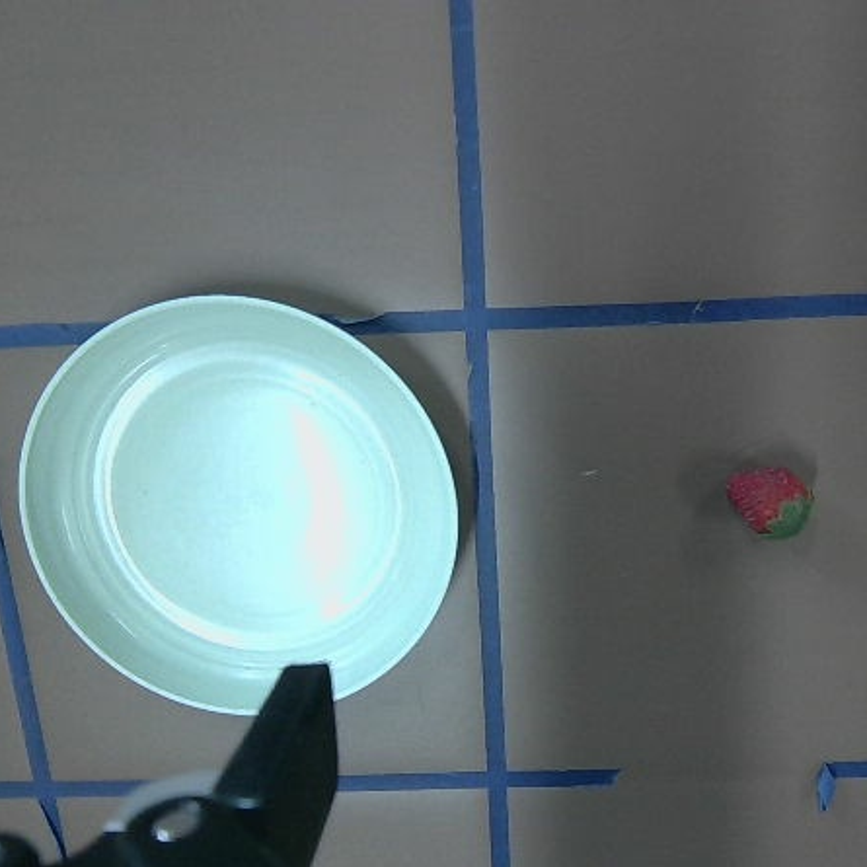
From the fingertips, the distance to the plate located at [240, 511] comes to 30.9 centimetres.
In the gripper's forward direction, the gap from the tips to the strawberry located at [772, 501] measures 24.3 centimetres.
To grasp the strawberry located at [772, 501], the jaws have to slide right.
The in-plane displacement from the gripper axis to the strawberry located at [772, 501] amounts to 8.5 centimetres right and 2.8 centimetres down.
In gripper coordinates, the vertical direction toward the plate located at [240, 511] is down.
